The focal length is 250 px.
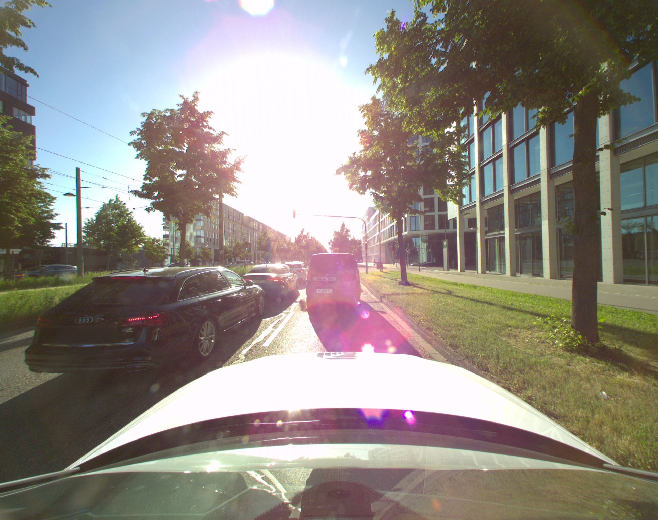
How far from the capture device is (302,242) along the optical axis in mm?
68292

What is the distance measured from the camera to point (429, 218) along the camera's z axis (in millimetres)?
48590

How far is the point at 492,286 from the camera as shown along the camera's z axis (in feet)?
44.3

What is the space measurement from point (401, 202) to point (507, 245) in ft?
43.9

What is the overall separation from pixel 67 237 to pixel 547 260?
4831 centimetres

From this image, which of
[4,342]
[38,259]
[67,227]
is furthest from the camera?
[67,227]

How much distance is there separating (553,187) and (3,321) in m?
25.7

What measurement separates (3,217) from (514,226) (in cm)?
3433

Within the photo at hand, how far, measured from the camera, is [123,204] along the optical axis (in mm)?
35202

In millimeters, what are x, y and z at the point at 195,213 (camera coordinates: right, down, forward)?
(-8466, -2718, 15049)

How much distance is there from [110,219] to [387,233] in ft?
187

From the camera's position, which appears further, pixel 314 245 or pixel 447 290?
pixel 314 245

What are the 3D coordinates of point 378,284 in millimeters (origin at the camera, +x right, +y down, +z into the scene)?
(2457, 1379, 13453)

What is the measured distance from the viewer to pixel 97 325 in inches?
119

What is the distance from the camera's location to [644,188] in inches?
516

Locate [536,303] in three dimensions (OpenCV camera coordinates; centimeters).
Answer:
(632, 137, 767)

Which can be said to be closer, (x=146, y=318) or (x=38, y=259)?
(x=146, y=318)

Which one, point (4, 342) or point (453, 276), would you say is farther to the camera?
point (453, 276)

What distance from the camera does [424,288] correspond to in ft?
37.5

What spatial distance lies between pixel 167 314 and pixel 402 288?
9.85 metres

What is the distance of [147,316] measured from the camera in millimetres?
3063

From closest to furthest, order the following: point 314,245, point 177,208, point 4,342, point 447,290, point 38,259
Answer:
point 4,342 → point 447,290 → point 177,208 → point 38,259 → point 314,245

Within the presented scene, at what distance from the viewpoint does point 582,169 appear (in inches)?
147
